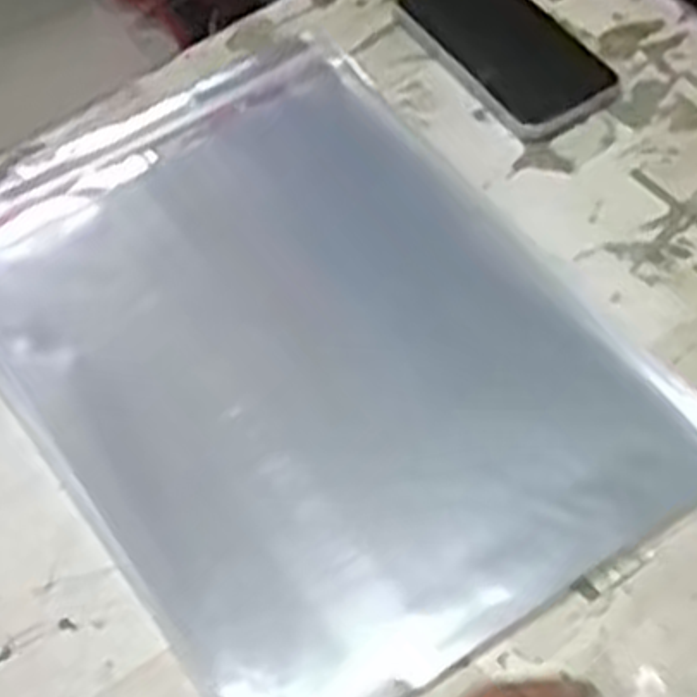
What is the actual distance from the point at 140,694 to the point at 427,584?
0.154m

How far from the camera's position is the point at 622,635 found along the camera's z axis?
643 millimetres

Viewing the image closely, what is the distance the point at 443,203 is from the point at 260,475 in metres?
0.218

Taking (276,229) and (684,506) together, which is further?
(276,229)

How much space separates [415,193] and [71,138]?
22.5cm

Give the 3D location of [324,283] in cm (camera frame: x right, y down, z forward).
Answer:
(-1.4, -3.8, 79.6)

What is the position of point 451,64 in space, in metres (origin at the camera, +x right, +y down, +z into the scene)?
(0.068, -0.184, 0.894)

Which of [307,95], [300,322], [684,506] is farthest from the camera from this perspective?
[307,95]

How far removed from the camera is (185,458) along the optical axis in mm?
726

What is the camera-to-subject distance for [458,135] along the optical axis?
0.861 metres

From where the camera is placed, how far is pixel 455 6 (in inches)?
36.59

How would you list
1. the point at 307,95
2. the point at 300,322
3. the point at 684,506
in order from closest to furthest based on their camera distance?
the point at 684,506 → the point at 300,322 → the point at 307,95

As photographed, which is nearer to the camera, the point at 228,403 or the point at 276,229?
the point at 228,403

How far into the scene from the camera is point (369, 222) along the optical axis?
81.6 centimetres

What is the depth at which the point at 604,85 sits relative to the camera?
870 millimetres

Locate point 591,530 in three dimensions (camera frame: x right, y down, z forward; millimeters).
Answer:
(125, 94, 676)

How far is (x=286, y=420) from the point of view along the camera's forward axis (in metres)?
0.735

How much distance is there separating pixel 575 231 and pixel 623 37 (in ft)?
0.561

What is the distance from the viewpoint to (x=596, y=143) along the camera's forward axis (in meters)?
0.845

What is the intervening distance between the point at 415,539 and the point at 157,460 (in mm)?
151

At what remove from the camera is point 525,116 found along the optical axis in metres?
0.859

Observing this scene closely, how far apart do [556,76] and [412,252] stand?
165mm

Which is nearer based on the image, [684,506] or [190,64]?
[684,506]
